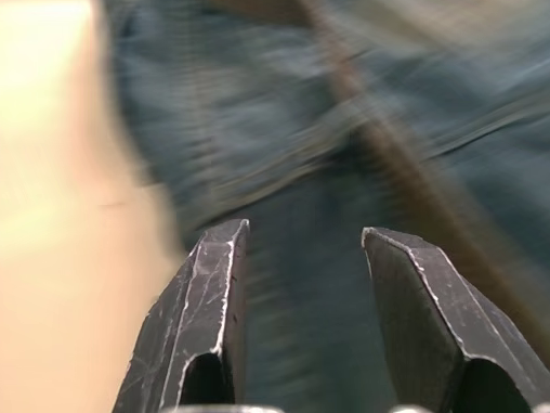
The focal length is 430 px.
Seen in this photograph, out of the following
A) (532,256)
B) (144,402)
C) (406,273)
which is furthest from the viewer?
(532,256)

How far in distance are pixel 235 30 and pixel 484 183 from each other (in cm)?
17.8

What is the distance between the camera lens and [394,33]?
0.898ft

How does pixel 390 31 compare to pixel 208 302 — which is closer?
pixel 208 302

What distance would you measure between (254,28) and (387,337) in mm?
237

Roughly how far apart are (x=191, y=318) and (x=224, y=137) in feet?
0.499

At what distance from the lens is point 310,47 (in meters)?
0.257

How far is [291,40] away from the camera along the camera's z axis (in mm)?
264

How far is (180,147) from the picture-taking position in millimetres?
203

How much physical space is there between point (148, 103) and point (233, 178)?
73 millimetres

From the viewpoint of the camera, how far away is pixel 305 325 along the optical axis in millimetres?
151

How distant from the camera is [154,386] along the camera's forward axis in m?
0.058

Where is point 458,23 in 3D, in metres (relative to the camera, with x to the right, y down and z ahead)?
(0.126, -0.125, 0.281)

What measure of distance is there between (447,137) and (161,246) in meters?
0.148

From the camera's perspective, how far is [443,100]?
0.222 m

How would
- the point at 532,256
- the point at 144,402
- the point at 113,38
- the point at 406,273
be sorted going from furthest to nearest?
the point at 113,38
the point at 532,256
the point at 406,273
the point at 144,402

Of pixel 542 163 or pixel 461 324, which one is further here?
pixel 542 163

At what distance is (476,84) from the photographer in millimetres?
231

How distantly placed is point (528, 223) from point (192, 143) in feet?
0.513

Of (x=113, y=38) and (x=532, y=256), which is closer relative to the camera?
(x=532, y=256)

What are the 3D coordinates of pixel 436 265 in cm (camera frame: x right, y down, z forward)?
(2.9, 1.0, 7.6)

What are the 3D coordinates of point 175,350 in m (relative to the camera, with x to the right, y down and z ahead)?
(-0.014, 0.020, 0.061)

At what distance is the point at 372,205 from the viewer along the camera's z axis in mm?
184
